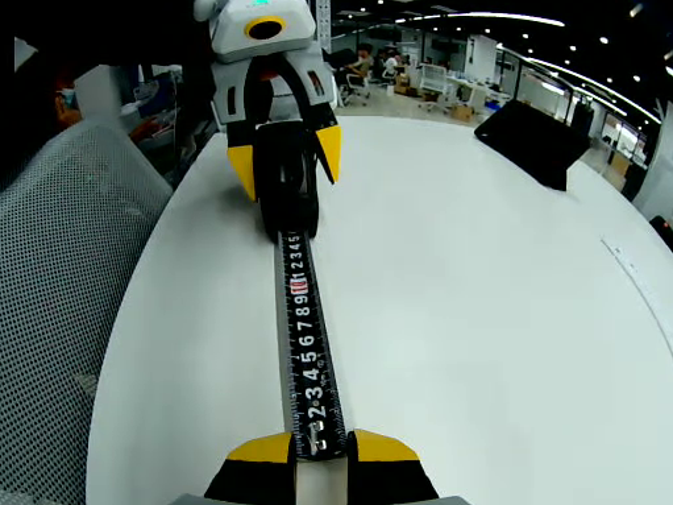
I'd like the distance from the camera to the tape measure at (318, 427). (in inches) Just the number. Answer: 4.6
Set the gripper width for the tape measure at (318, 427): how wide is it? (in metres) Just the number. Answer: 0.026
